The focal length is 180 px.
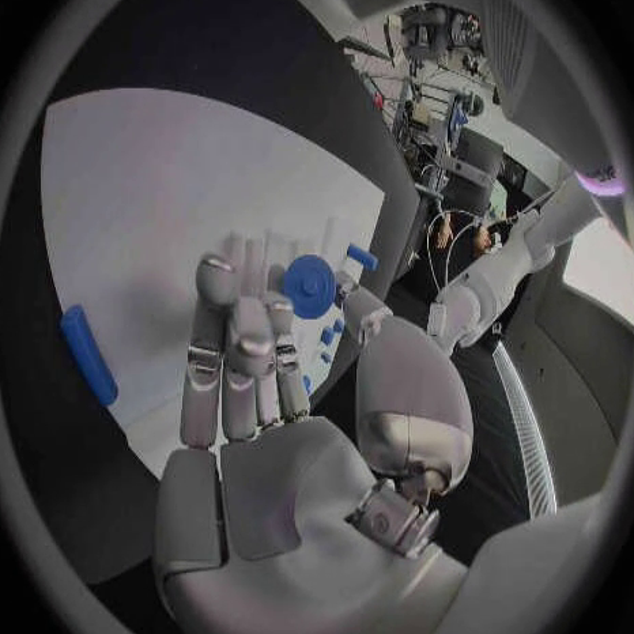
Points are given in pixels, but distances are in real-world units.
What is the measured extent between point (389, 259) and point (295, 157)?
1.475 ft

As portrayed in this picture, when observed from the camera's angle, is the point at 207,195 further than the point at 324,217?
No

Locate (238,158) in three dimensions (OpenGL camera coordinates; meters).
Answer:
(-0.050, 0.081, -0.094)

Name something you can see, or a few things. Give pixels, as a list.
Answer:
- blue bar [87, 353]

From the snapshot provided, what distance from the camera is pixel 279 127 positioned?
103 millimetres

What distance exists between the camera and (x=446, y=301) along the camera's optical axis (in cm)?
32.4

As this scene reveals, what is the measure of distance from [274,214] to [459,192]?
1.329 metres

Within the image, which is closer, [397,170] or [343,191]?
[343,191]

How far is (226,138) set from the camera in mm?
81

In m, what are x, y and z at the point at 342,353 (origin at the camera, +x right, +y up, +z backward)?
(0.073, -0.084, -0.522)

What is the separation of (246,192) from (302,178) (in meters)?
0.056

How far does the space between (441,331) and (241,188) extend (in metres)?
0.380

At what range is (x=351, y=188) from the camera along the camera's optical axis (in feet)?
0.668

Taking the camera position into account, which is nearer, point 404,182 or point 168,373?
point 168,373

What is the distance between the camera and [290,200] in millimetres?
142

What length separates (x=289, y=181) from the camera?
13.2 centimetres

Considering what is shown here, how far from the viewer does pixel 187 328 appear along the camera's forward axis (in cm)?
11.4

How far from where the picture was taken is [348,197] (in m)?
0.208
